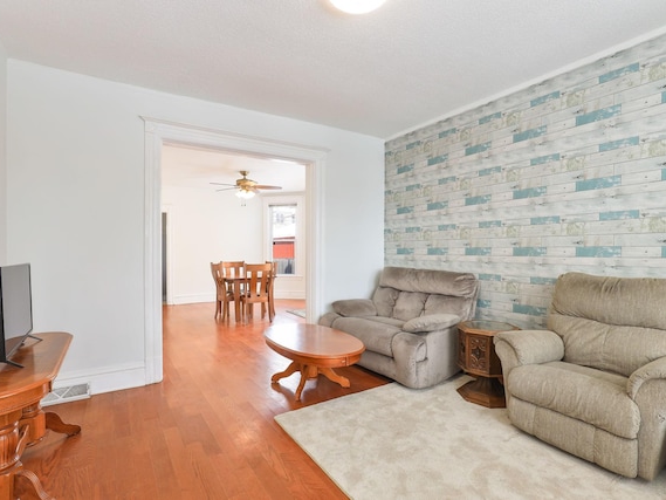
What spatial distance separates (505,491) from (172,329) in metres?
4.63

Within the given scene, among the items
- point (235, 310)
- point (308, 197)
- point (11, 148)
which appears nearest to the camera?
point (11, 148)

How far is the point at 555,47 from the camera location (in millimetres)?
2411

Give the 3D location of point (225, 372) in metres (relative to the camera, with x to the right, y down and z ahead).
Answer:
(-1.01, 1.16, 3.30)

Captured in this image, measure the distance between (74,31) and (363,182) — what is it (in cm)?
297

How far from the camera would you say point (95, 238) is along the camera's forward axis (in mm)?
2882

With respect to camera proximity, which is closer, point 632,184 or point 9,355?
point 9,355

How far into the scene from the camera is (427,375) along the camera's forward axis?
2.87m

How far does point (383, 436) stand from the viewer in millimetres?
2165

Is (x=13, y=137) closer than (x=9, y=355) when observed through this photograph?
No

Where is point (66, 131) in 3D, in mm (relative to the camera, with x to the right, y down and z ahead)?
(-2089, -928, 2780)

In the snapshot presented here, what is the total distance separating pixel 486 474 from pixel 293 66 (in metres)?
2.94

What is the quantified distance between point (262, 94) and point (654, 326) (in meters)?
3.36

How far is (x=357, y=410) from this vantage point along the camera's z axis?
251 centimetres

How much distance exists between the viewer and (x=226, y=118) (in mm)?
3406

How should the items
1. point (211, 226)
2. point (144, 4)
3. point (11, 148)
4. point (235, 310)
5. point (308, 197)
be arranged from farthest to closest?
point (211, 226), point (235, 310), point (308, 197), point (11, 148), point (144, 4)

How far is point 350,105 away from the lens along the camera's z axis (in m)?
3.43

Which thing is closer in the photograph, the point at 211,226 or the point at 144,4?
the point at 144,4

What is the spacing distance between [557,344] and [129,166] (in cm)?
360

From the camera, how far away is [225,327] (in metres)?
5.23

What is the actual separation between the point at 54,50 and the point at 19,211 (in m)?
1.18

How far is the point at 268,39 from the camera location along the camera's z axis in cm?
233

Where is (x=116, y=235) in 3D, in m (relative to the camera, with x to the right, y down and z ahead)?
(-1.81, -0.12, 2.96)
